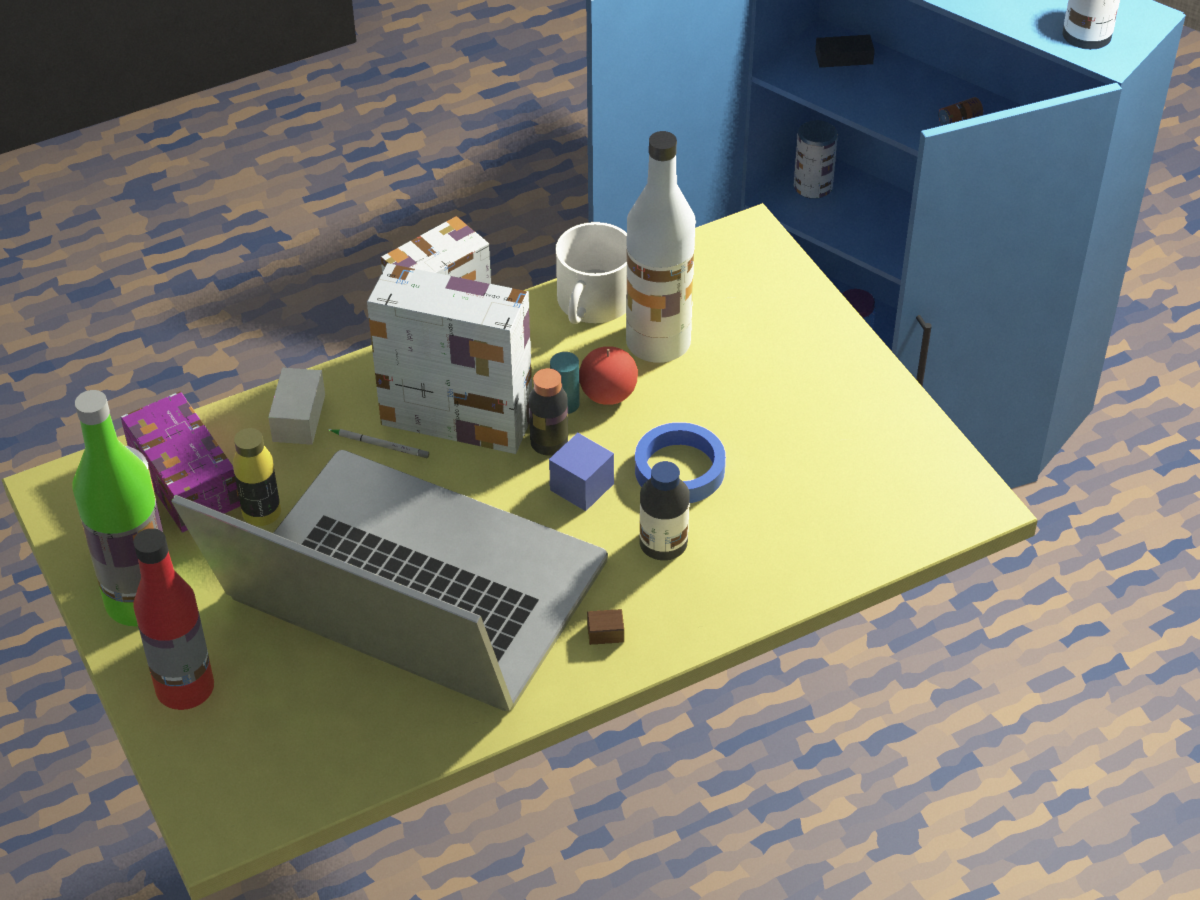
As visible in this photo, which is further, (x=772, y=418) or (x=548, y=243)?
(x=548, y=243)

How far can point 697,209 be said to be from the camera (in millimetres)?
3648

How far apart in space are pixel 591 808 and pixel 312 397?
3.334 ft

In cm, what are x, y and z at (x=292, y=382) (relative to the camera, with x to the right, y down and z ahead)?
(-34.6, -7.6, 248.1)

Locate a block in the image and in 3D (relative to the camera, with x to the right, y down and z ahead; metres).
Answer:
[297,406], at (-0.337, -0.048, 2.456)

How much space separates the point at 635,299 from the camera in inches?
98.39

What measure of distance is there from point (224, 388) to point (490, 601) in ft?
5.330

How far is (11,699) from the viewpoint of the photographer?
3372mm

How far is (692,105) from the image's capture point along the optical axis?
3.474 meters

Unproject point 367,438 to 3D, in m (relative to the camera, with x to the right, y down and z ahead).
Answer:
(-0.260, -0.013, 2.468)

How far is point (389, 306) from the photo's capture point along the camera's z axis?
7.691 ft

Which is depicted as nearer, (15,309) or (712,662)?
(712,662)

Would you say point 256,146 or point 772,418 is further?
point 256,146

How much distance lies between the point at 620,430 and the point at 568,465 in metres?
0.124

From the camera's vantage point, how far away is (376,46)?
4.460m

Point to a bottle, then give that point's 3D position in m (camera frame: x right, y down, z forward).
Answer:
(664, 513), at (0.067, 0.066, 2.300)

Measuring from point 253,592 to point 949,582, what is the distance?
5.086ft

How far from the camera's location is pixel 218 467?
2367 millimetres

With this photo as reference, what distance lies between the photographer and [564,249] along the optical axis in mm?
2606
